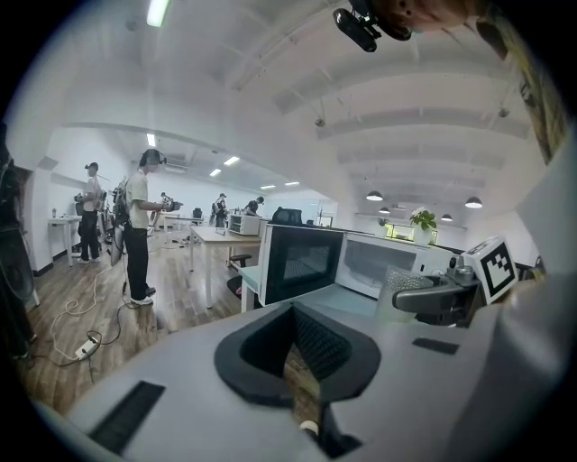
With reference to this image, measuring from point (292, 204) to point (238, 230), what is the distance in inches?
139.60

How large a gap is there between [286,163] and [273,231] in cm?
324.1

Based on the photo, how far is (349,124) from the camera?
8.385ft

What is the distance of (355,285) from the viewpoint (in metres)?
0.53

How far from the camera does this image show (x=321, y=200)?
5223 mm

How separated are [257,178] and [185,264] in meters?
4.13

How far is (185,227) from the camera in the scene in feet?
13.78

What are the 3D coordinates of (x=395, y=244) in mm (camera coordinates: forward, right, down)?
(418, 379, 42)

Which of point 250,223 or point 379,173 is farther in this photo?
point 379,173

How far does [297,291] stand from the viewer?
454mm

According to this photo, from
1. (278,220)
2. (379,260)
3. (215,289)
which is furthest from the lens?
(215,289)

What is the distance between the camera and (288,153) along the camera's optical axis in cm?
305.4

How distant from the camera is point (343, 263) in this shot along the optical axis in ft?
1.88

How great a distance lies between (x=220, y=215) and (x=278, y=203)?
2114 mm

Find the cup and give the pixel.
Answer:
[389,309]

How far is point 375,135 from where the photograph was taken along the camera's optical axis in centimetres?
264.5

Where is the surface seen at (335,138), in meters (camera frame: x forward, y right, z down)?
(3.225, 1.266, -2.616)

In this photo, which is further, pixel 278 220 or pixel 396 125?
pixel 396 125
